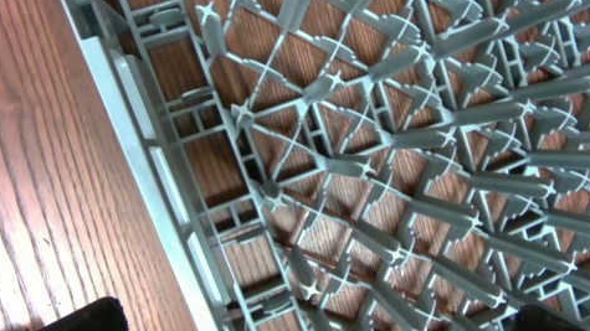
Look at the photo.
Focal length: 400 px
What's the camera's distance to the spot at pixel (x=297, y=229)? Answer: 30.2 cm
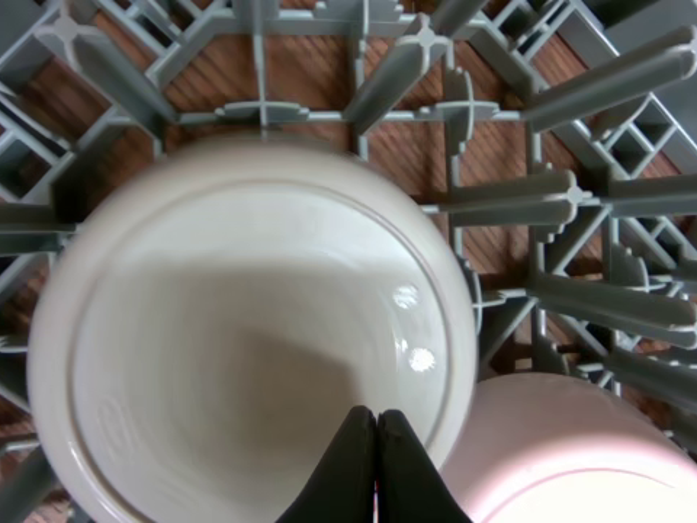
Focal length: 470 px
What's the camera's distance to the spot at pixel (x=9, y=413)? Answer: 18.5 cm
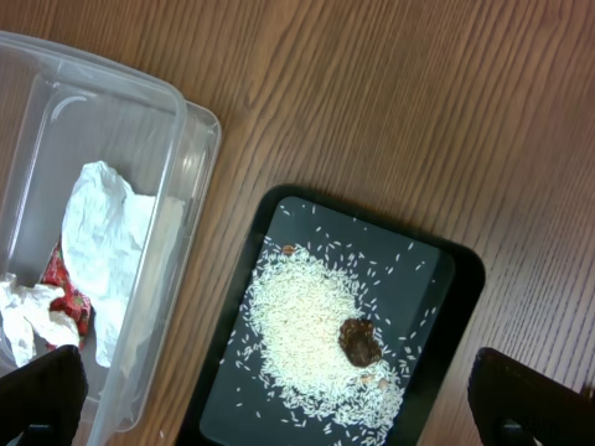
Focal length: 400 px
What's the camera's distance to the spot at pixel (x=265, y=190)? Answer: 36.8 cm
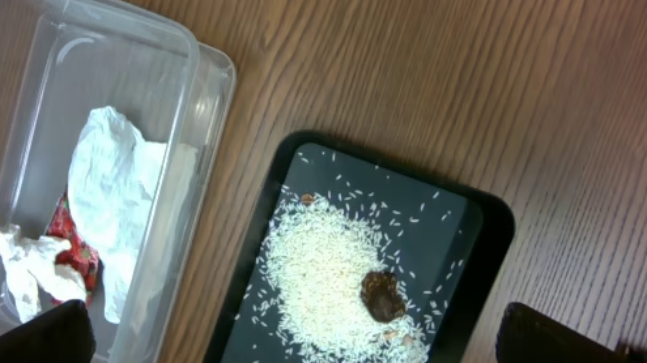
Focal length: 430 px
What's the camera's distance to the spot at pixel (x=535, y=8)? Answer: 34.7 cm
